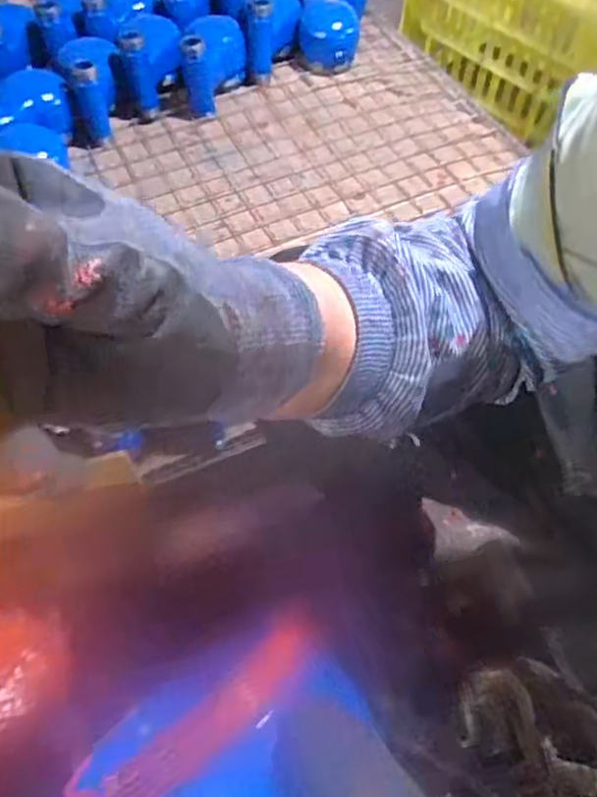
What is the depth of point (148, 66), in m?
0.846
